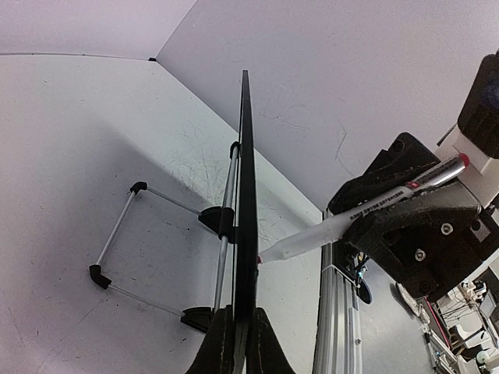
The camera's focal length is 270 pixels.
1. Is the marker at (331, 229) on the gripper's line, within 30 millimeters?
No
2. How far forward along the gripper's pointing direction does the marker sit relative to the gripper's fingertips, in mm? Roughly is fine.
Approx. 19 millimeters
